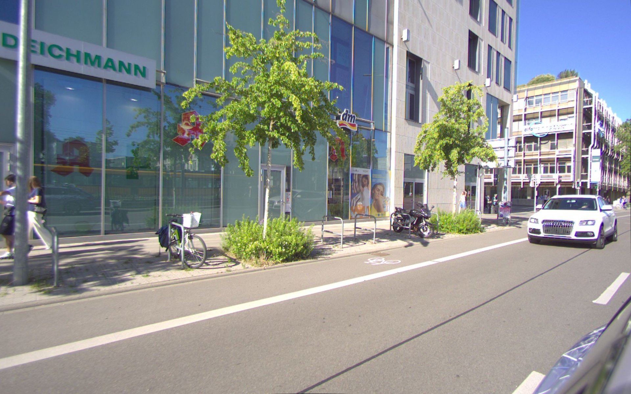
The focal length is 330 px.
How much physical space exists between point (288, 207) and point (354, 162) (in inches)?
276

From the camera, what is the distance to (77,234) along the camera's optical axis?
8.65 meters

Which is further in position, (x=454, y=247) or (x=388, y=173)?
(x=388, y=173)

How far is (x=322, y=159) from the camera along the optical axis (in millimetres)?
14321

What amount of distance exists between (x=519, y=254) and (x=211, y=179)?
9.51 metres

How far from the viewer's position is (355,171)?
15.7 meters

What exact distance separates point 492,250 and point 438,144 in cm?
551

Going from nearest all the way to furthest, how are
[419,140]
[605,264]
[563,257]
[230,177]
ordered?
[605,264] < [563,257] < [230,177] < [419,140]

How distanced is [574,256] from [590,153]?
6107 centimetres

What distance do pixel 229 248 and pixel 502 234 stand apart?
36.1 ft

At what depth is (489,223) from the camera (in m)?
17.5

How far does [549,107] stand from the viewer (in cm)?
5677

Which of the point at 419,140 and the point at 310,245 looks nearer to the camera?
the point at 310,245

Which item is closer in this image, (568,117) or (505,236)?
(505,236)

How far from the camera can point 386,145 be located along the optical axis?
17572mm

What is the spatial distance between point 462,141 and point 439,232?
193 inches

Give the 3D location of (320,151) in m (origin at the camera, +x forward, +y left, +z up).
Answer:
(14.17, -0.41, 1.73)

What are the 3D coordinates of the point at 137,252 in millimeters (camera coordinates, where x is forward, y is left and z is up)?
(7681, 4090, -1342)

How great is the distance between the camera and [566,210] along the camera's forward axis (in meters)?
10.3

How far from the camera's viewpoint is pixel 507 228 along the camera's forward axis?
1586 cm

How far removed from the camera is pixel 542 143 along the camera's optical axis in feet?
189

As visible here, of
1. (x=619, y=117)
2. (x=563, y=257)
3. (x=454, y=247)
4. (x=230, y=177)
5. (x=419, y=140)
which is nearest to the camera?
(x=563, y=257)

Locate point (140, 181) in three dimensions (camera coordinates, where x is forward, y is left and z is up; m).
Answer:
(9.67, 5.06, 0.34)
